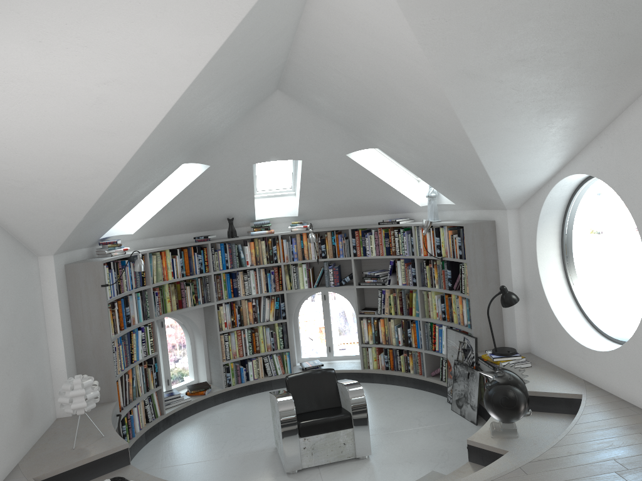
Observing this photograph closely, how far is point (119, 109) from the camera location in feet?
10.1

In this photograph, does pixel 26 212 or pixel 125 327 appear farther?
pixel 125 327

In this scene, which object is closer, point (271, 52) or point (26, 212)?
point (271, 52)

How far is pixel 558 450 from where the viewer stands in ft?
11.8

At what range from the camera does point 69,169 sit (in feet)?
11.9

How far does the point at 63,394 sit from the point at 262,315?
316cm

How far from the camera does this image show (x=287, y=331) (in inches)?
291

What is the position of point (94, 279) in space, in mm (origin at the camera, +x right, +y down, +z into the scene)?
(-2153, 526, 5293)

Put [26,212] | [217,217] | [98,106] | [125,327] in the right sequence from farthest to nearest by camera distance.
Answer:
[217,217]
[125,327]
[26,212]
[98,106]

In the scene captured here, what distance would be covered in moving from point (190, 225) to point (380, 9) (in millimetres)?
4755

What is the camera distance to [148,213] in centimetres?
627

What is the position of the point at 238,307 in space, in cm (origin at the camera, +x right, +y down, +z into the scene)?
(-107, 109, 721)

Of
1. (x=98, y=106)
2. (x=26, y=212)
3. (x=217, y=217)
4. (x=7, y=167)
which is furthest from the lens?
(x=217, y=217)

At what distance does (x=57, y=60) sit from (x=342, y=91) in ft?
7.57

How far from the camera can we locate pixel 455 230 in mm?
6184

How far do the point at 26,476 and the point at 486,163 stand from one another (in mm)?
4134

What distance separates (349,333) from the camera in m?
32.2

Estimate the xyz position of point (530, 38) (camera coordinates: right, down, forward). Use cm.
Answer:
(114, -101, 303)

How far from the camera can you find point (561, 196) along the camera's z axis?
16.8 ft

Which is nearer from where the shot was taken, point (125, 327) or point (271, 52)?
point (271, 52)

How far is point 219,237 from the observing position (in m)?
7.38

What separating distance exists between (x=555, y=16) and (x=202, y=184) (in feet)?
14.1

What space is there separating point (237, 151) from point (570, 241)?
647 inches
